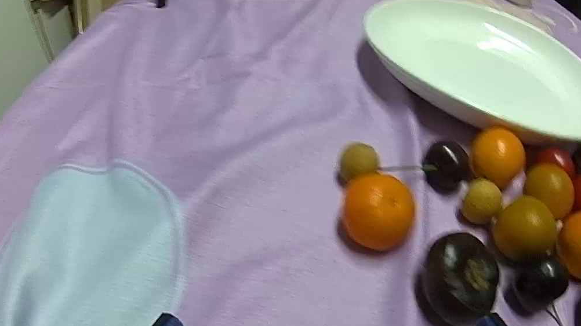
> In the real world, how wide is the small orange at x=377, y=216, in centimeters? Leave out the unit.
3.5
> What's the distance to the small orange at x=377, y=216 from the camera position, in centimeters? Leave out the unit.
16.6
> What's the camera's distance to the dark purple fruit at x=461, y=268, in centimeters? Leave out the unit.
14.7
